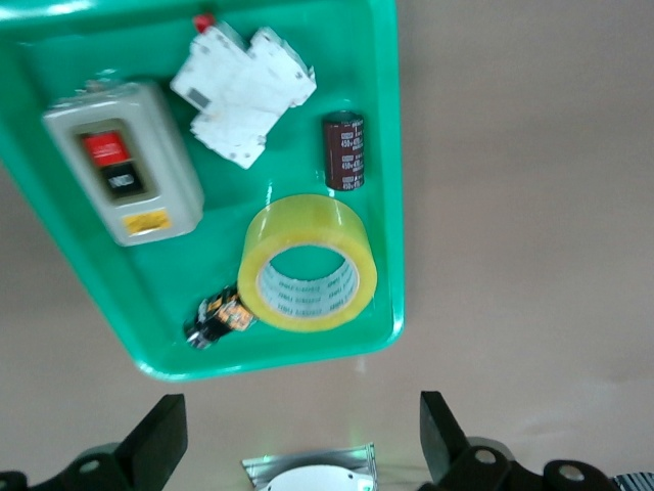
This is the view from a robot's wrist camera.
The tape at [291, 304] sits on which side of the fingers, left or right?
Left
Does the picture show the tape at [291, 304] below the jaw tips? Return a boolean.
False
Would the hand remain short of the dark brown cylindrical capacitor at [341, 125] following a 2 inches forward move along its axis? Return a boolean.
True
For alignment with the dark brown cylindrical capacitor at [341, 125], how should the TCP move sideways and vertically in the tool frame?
0.7 inches to the right and 5.3 inches up
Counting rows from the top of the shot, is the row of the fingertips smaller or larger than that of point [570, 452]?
Smaller
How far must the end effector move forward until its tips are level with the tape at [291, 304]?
7.3 inches
